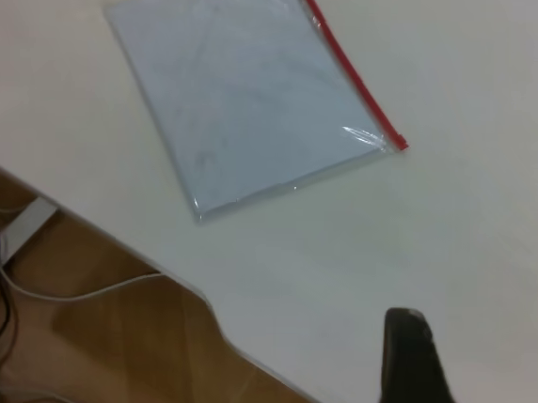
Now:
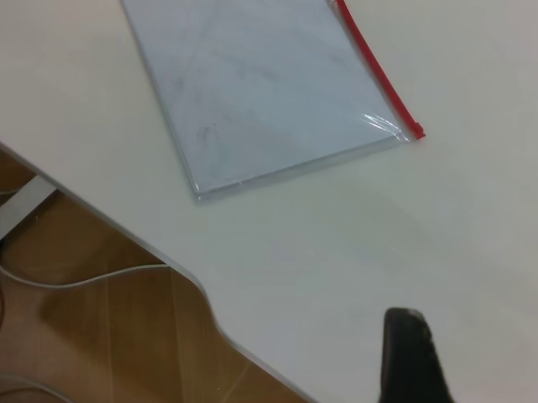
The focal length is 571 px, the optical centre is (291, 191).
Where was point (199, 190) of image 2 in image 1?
[200, 209]
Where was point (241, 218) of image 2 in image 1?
[240, 234]
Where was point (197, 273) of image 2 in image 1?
[203, 288]
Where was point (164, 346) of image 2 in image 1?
[174, 350]
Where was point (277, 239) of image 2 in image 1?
[275, 252]
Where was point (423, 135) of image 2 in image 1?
[406, 146]
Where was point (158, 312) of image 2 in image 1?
[166, 318]
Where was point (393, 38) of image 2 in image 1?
[374, 54]
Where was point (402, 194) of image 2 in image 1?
[387, 203]
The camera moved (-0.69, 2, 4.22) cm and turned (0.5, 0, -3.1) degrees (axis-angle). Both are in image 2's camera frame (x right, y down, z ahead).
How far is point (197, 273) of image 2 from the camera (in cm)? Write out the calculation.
Match in image 1: (203, 288)
Lens distortion: small
With the camera's turn undone = (203, 288) rotated by (-0.5, 0, 3.1) degrees = (198, 288)
Parallax in y = 288 - 273 = 15 px
Pixels from centre = 288 - 191 = 97 px
Depth = (focal length · move down - pixels from centre · move ahead) / parallax = (571 · 2 - 97 · 4.22) / 15 = (1142 - 409.34) / 15 = 732.66 / 15 = 48.8 cm
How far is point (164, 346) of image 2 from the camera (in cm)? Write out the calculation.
Match in image 1: (174, 350)
Lens distortion: small
With the camera's turn undone = (174, 350) rotated by (-0.5, 0, 3.1) degrees = (165, 349)
Parallax in y = 349 - 346 = 3 px, too small to triangulate
Depth ≈ 129.1 cm
